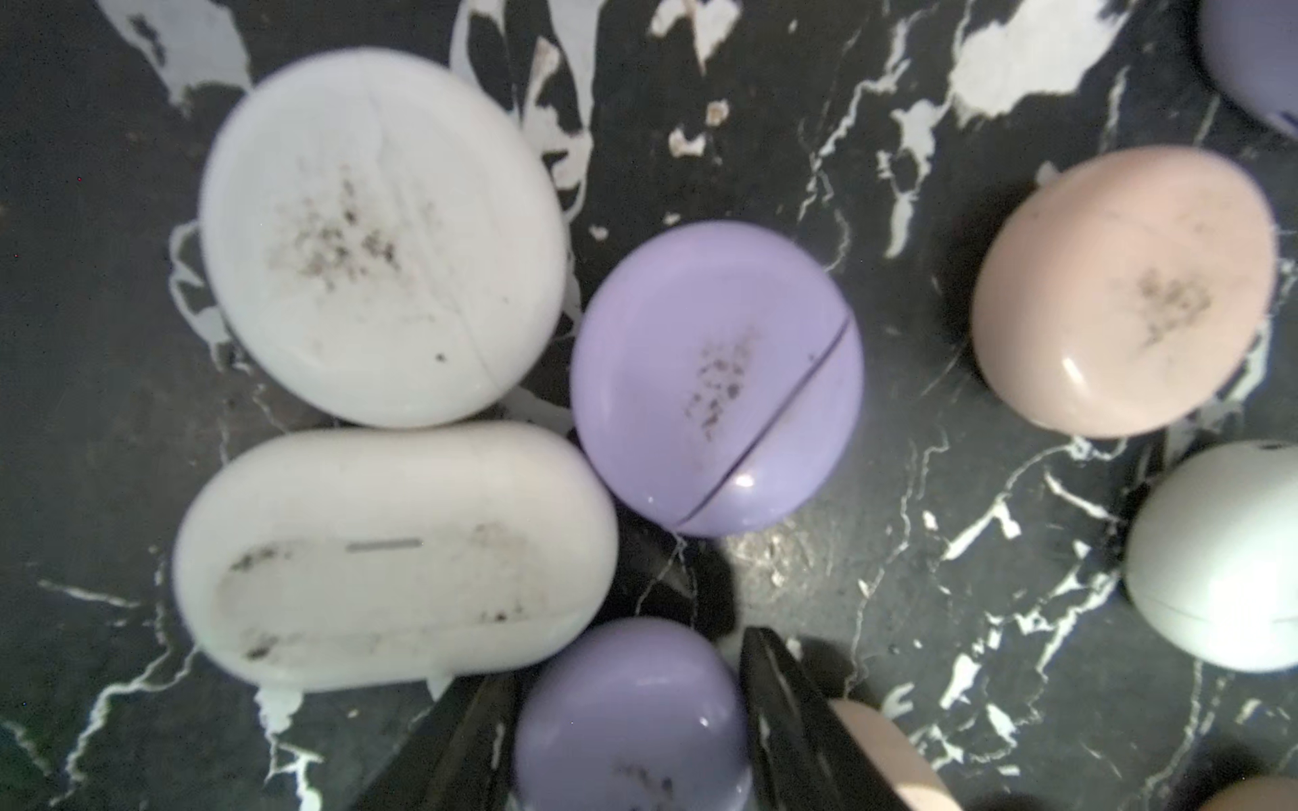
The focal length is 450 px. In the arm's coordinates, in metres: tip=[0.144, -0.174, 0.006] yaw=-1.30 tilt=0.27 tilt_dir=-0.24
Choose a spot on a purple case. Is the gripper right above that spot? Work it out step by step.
Purple case: pixel (631, 730)
Where the gripper would land: (635, 653)
Offset right in the picture ≈ -0.004 m
Offset up in the picture ≈ 0.004 m
Picture right, in the arm's axes = (cos(yaw), sin(yaw)) = (cos(-1.30), sin(-1.30)) = (0.267, -0.964)
Picture up, in the arm's axes = (-sin(yaw), cos(yaw)) = (0.964, 0.267)
Move = offset right × picture right + offset up × picture up = -0.004 × (0.267, -0.964) + 0.004 × (0.964, 0.267) = (0.003, 0.005) m
New position = tip + move = (0.144, -0.174) + (0.003, 0.005) = (0.147, -0.169) m
Length of the move = √(0.003² + 0.005²) = 0.006 m
Lined up (within 0.02 m)? 0.006 < 0.02, so yes
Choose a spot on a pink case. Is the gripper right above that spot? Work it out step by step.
Pink case: pixel (1124, 295)
Where the gripper would land: (635, 653)
Offset right in the picture ≈ 0.075 m
Offset up in the picture ≈ 0.068 m
Picture right, in the arm's axes = (cos(yaw), sin(yaw)) = (cos(-1.30), sin(-1.30)) = (0.267, -0.964)
Picture up, in the arm's axes = (-sin(yaw), cos(yaw)) = (0.964, 0.267)
Move = offset right × picture right + offset up × picture up = 0.075 × (0.267, -0.964) + 0.068 × (0.964, 0.267) = (0.086, -0.054) m
New position = tip + move = (0.144, -0.174) + (0.086, -0.054) = (0.230, -0.228) m
Length of the move = √(0.086² + (-0.054)²) = 0.102 m
Lined up (within 0.02 m)? 0.102 ≥ 0.02, so no
